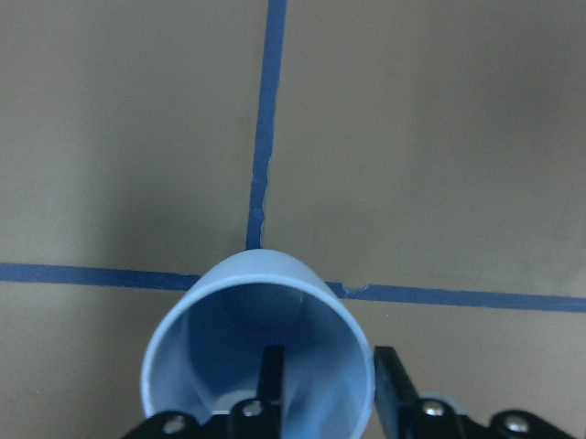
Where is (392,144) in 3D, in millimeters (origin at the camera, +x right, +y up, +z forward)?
(56, 44, 244)

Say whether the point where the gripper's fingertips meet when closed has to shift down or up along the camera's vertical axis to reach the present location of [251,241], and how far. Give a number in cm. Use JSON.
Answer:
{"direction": "up", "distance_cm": 4.6}

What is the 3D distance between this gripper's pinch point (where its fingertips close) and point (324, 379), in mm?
35

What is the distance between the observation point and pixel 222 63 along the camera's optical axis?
0.743ft

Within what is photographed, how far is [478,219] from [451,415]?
0.171 m

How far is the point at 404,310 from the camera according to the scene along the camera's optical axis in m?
0.260

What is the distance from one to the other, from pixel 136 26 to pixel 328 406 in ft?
0.677

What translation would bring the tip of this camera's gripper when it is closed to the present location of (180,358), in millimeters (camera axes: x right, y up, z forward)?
(-62, -2, 22)

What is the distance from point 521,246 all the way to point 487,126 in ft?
0.255

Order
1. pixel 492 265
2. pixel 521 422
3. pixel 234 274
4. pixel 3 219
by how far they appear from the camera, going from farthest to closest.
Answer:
1. pixel 492 265
2. pixel 3 219
3. pixel 234 274
4. pixel 521 422

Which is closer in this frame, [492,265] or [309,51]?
[309,51]

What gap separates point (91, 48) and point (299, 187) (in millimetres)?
130

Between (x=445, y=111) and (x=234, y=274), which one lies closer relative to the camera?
(x=234, y=274)

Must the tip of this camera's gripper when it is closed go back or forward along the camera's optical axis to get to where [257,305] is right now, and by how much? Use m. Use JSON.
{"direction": "forward", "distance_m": 0.084}

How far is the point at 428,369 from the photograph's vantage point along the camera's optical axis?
10.52 inches

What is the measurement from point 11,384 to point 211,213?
0.486 ft

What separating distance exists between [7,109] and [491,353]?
312mm

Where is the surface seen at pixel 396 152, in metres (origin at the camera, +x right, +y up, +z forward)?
(0.058, 0.040, 0.245)

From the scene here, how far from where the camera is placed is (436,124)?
0.246 m

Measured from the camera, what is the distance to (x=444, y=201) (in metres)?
0.253

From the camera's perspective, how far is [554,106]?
0.831 feet

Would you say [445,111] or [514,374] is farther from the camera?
[514,374]

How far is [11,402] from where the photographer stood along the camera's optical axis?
0.238m

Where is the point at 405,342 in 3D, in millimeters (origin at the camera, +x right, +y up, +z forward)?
(68, -75, 263)

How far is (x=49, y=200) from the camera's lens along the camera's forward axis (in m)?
0.226

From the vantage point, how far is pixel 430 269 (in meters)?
0.258

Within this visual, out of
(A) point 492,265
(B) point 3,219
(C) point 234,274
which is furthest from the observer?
(A) point 492,265
